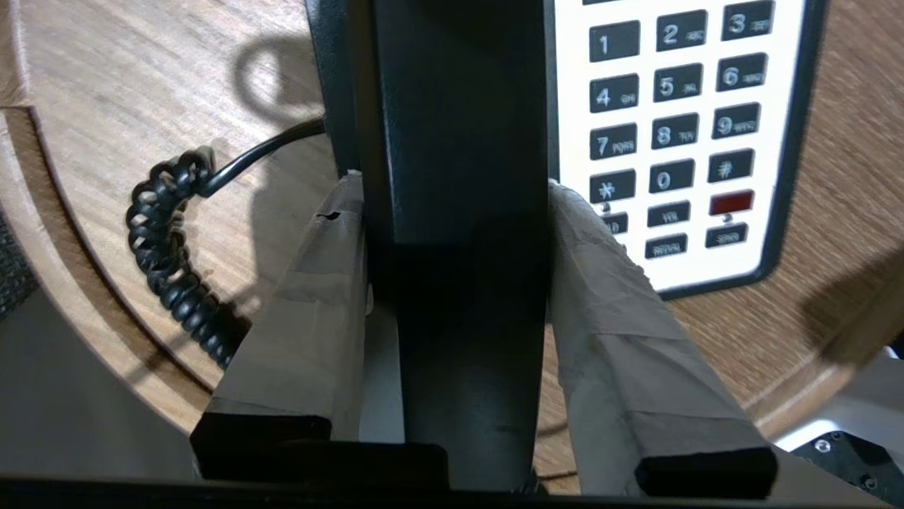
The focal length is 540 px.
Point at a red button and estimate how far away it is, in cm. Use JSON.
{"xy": [726, 203], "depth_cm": 18.1}
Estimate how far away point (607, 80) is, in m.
0.159
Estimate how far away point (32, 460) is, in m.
0.318
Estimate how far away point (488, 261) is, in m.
0.117
